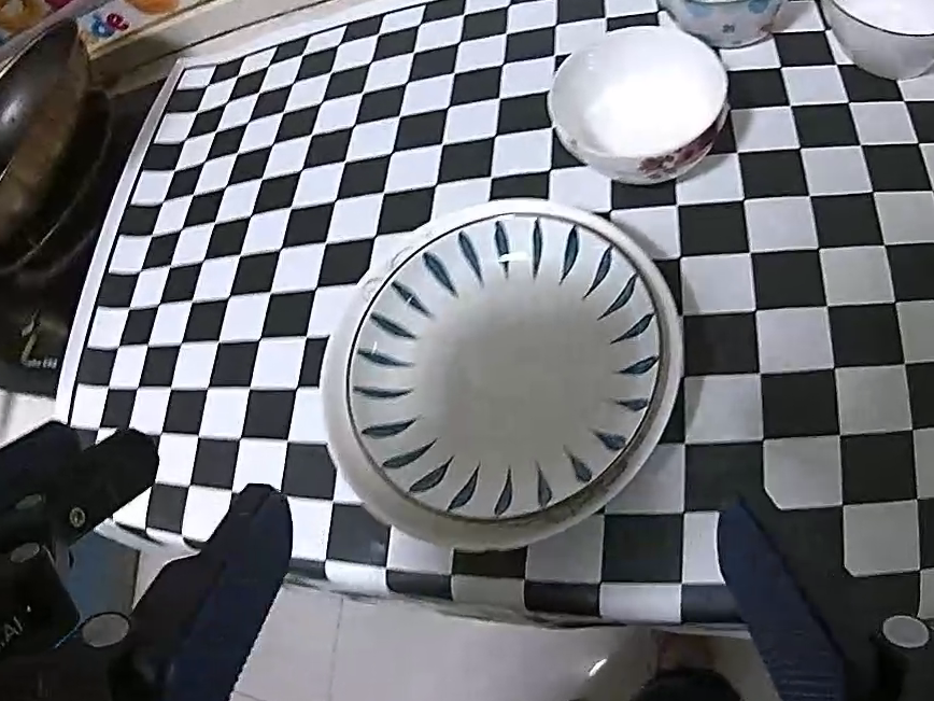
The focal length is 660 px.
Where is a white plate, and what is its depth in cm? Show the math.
Position in the image: (504, 381)
Endpoints: (367, 505), (640, 249)
Apparent size = sqrt((640 - 367)^2 + (505 - 249)^2) = 374 px
Actual size: about 19.9 cm
Distance from the camera = focal length * actual size / apparent size = 660 * 19.9 / 374 = 35.1 cm
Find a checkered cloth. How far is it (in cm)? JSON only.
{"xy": [904, 279], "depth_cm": 33.6}
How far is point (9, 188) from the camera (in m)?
0.47
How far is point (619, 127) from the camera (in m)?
0.42
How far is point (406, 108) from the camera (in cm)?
51.9
